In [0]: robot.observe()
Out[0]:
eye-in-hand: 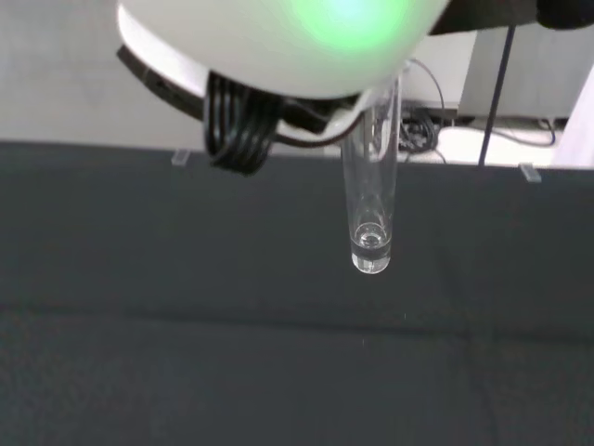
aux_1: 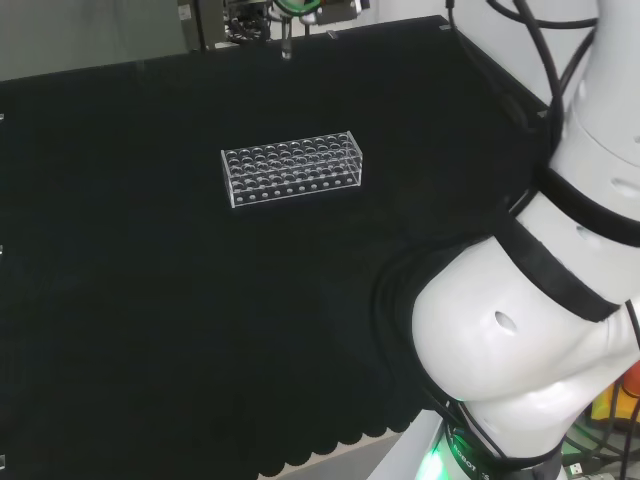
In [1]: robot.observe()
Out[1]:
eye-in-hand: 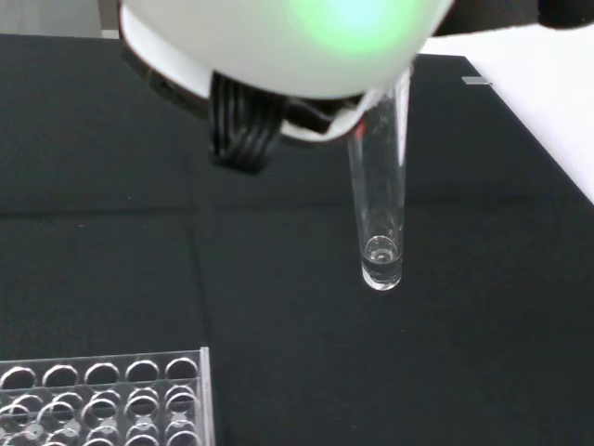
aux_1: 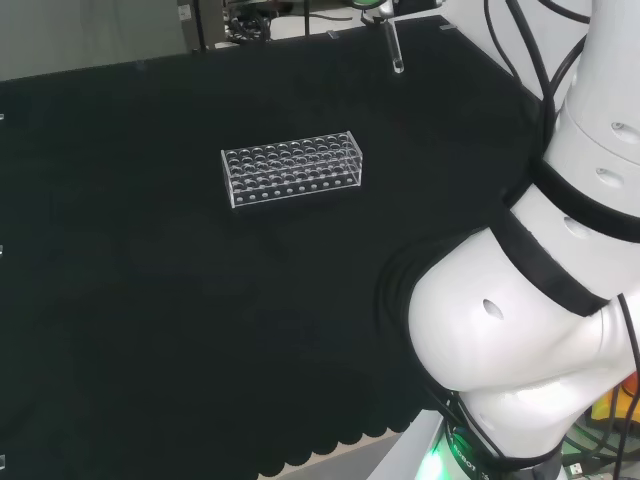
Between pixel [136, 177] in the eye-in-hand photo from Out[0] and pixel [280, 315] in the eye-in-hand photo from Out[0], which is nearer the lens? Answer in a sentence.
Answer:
That would be pixel [280, 315] in the eye-in-hand photo from Out[0].
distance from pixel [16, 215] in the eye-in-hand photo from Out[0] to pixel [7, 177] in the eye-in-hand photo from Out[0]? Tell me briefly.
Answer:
Close to 0.097 m.
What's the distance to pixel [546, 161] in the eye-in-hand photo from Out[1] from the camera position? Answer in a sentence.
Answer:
I'd estimate 0.752 m.
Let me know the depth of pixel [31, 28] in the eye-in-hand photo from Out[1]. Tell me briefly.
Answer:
Roughly 1.761 m from the viewpoint.
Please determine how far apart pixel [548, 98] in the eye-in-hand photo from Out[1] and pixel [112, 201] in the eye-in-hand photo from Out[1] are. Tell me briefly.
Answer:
0.582 m or so.
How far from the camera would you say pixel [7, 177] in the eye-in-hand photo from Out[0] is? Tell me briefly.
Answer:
Somewhere near 0.758 m.
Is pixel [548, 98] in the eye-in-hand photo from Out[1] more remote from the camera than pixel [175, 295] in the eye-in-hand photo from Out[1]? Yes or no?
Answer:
Yes
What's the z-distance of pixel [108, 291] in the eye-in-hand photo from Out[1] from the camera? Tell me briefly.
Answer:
Roughly 0.484 m.
